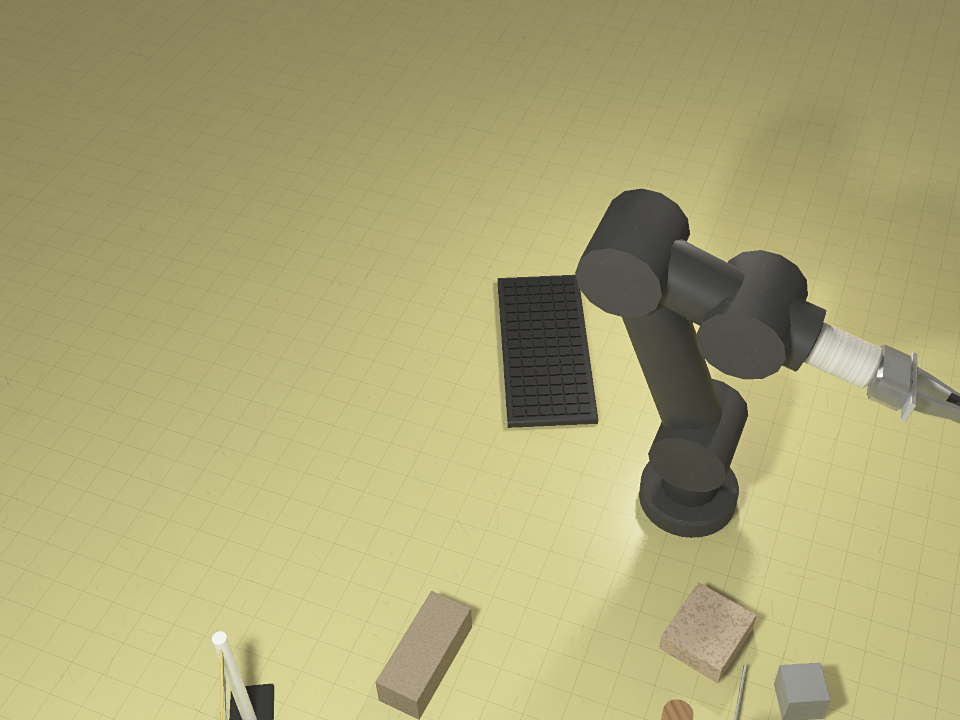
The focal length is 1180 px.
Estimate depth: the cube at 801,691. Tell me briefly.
Roughly 1.36 m from the viewpoint.
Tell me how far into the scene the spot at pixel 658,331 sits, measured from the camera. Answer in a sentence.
The spot at pixel 658,331 sits about 1.35 m away.
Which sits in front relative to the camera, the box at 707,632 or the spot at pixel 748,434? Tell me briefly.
The box at 707,632.
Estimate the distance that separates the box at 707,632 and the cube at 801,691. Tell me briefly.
~0.13 m
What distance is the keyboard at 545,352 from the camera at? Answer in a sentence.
It's 1.77 m away.
